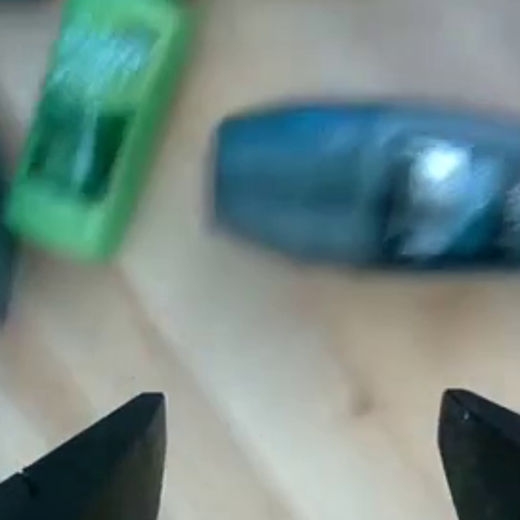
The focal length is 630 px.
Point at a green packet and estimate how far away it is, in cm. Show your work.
Location: (98, 111)
Edge pixels: (41, 93), (158, 126)
Apparent size = √((158 - 41)² + (126 - 93)²) = 122 px
Real size ≈ 3.5 cm
Depth = focal length × real size / apparent size = 630 × 3.5 / 122 = 18.1 cm
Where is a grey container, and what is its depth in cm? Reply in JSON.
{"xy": [425, 186], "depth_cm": 14.4}
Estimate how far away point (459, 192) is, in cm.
14.4
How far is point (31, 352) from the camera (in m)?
0.230
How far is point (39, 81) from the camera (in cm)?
20.8
